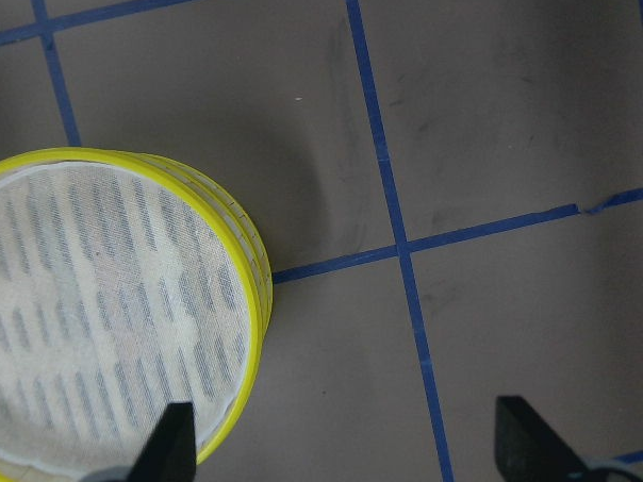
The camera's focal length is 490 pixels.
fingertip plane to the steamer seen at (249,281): 13.4 centimetres.
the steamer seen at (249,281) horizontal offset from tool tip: 4.5 centimetres left.
